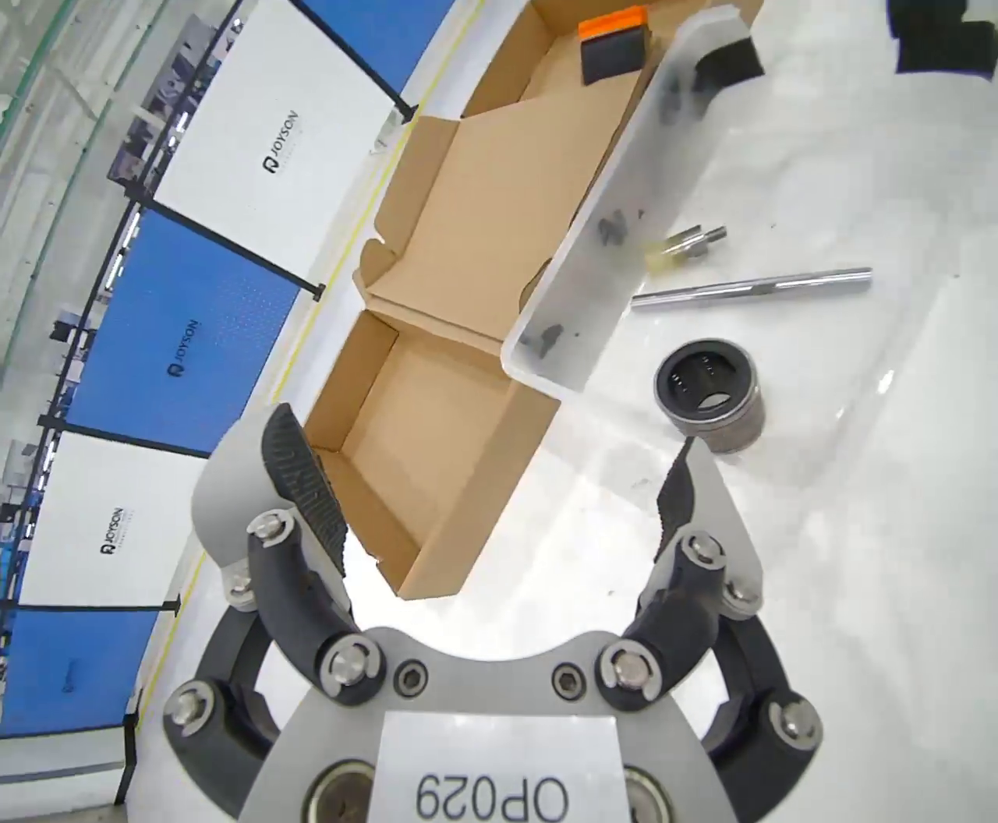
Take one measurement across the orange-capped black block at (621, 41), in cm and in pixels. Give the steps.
Actual size: about 6.1 cm
Edges: (580, 54), (649, 34)
Apparent size = sqrt((649 - 580)^2 + (54 - 34)^2) = 72 px
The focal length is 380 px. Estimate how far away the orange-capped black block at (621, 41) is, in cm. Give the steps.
Distance from the camera = focal length * actual size / apparent size = 380 * 6.1 / 72 = 32.2 cm
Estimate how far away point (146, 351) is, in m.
2.104
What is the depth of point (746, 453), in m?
0.235
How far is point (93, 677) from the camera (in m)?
2.481
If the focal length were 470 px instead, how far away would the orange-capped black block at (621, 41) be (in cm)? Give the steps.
Distance from the camera = focal length * actual size / apparent size = 470 * 6.1 / 72 = 39.8 cm
